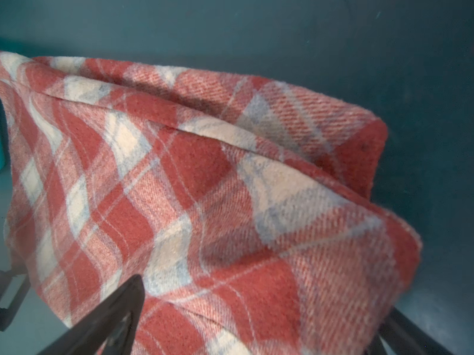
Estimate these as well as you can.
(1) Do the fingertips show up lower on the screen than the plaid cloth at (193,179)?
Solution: Yes.
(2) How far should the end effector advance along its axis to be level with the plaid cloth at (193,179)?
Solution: 49 millimeters.
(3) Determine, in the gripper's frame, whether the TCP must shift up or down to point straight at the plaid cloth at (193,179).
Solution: Up.
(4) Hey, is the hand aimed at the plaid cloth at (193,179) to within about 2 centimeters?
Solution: No.
